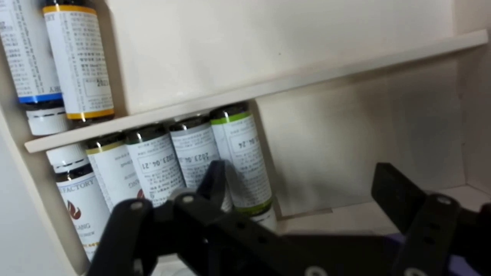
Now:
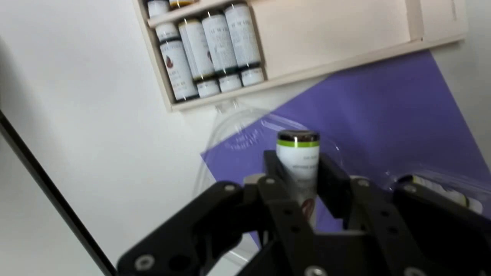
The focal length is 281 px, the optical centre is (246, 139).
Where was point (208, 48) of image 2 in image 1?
[140, 187]
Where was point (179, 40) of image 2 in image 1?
[91, 173]
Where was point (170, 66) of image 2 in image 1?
[75, 216]
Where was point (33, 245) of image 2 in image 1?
out of view
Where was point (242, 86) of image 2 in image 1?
hidden
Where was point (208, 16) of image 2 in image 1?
[139, 140]
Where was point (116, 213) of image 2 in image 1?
out of view
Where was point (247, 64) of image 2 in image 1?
hidden
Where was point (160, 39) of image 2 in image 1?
[56, 171]
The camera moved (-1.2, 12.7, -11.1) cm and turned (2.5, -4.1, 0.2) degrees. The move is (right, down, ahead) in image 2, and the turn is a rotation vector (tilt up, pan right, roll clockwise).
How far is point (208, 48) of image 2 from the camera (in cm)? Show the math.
Same point in image 1: (140, 187)
Lens distortion: small
With the camera's turn undone = (140, 187) rotated by (-2.5, 4.1, -0.2) degrees = (162, 199)
Parallax in y = 199 - 48 = 151 px
Pixels from centre = 199 - 139 = 60 px
Depth = (focal length * move down - pixels from centre * move ahead) / parallax = (281 * 12.7 - 60 * (-11.1)) / 151 = (3568.7 - (-666)) / 151 = 4234.7 / 151 = 28.0 cm
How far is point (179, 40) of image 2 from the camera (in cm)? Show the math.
Same point in image 1: (91, 173)
Lens distortion: small
With the camera's turn undone = (91, 173) rotated by (-2.5, 4.1, -0.2) degrees = (116, 185)
Parallax in y = 185 - 40 = 145 px
Pixels from centre = 185 - 139 = 46 px
Depth = (focal length * move down - pixels from centre * move ahead) / parallax = (281 * 12.7 - 46 * (-11.1)) / 145 = (3568.7 - (-510.6)) / 145 = 4079.3 / 145 = 28.1 cm
